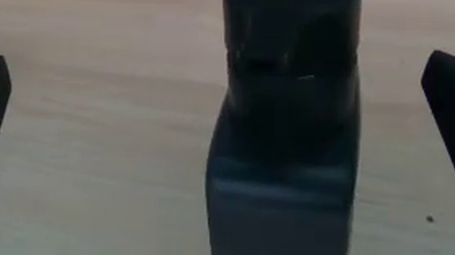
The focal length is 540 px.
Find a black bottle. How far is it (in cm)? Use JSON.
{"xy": [283, 152], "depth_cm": 12.9}
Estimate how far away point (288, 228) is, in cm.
12.9
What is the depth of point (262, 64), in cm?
11.9
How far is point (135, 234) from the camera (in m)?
0.246
